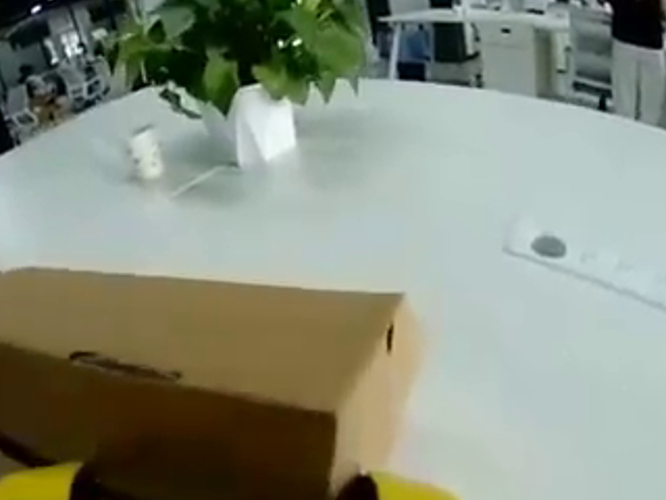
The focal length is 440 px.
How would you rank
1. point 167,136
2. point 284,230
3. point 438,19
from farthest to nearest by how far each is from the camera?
1. point 438,19
2. point 167,136
3. point 284,230

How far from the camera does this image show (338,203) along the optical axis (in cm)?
52.6

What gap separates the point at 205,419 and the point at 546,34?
3324 millimetres

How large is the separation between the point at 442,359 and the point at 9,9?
21.276 feet

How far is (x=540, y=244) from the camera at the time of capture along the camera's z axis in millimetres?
414

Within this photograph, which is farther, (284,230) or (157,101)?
(157,101)

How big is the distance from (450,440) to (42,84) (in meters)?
5.501

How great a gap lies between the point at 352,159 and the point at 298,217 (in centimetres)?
17.2

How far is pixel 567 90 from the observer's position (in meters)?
2.647

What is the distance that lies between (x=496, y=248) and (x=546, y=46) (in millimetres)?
2964

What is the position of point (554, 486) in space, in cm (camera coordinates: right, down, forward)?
(14.4, 13.5, 21.4)

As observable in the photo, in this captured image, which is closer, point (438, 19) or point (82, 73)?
point (438, 19)

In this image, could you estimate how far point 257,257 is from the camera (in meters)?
0.446

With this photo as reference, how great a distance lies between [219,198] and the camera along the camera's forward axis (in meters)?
0.575

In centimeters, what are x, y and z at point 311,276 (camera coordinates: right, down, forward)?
(-2.0, 2.4, 40.7)

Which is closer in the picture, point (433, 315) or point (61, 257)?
point (433, 315)

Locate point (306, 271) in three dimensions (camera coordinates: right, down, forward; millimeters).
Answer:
(-24, 21, 415)

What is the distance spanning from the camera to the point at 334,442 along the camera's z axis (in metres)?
0.084

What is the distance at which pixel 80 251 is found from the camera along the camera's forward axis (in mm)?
504

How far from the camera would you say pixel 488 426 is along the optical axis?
0.259 meters

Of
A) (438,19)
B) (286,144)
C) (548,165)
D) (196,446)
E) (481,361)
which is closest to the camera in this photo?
(196,446)

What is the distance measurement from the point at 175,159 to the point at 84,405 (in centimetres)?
71.1

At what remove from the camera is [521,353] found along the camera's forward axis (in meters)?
0.306
